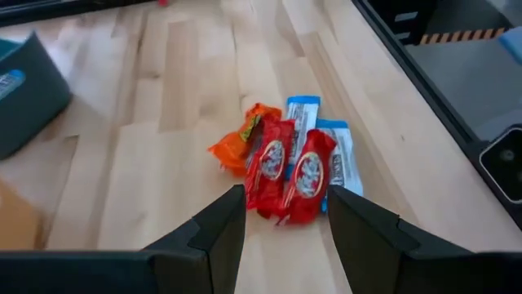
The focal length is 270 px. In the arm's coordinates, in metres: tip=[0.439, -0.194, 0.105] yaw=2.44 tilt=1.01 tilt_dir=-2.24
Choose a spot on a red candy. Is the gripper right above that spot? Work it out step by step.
Red candy: pixel (305, 194)
Where the gripper would land: (286, 263)
Offset right in the picture ≈ 0.016 m
Offset up in the picture ≈ 0.041 m
Picture right, in the arm's axes = (cos(yaw), sin(yaw)) = (cos(2.44), sin(2.44)) = (-0.764, 0.645)
Picture up, in the arm's axes = (-sin(yaw), cos(yaw)) = (-0.645, -0.764)
Move = offset right * picture right + offset up * picture up = 0.016 * (-0.764, 0.645) + 0.041 * (-0.645, -0.764) = (-0.039, -0.021) m
Target = tip + move = (0.439, -0.194) + (-0.039, -0.021) = (0.400, -0.215) m
Distance to move = sqrt((-0.039)^2 + (-0.021)^2) = 0.044 m
Lined up (within 0.02 m)? 0.044 >= 0.02, so no
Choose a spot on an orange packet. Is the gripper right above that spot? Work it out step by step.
Orange packet: pixel (231, 150)
Where the gripper would land: (286, 263)
Offset right in the picture ≈ -0.043 m
Offset up in the picture ≈ 0.087 m
Picture right, in the arm's axes = (cos(yaw), sin(yaw)) = (cos(2.44), sin(2.44)) = (-0.764, 0.645)
Picture up, in the arm's axes = (-sin(yaw), cos(yaw)) = (-0.645, -0.764)
Move = offset right * picture right + offset up * picture up = -0.043 * (-0.764, 0.645) + 0.087 * (-0.645, -0.764) = (-0.023, -0.094) m
Target = tip + move = (0.439, -0.194) + (-0.023, -0.094) = (0.416, -0.288) m
Distance to move = sqrt((-0.023)^2 + (-0.094)^2) = 0.097 m
Lined up (within 0.02 m)? 0.097 >= 0.02, so no
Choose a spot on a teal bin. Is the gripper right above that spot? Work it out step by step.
Teal bin: pixel (35, 93)
Where the gripper would land: (286, 263)
Offset right in the picture ≈ -0.249 m
Offset up in the picture ≈ 0.158 m
Picture right, in the arm's axes = (cos(yaw), sin(yaw)) = (cos(2.44), sin(2.44)) = (-0.764, 0.645)
Picture up, in the arm's axes = (-sin(yaw), cos(yaw)) = (-0.645, -0.764)
Move = offset right * picture right + offset up * picture up = -0.249 * (-0.764, 0.645) + 0.158 * (-0.645, -0.764) = (0.088, -0.281) m
Target = tip + move = (0.439, -0.194) + (0.088, -0.281) = (0.527, -0.475) m
Distance to move = sqrt(0.088^2 + (-0.281)^2) = 0.294 m
Lined up (within 0.02 m)? 0.294 >= 0.02, so no
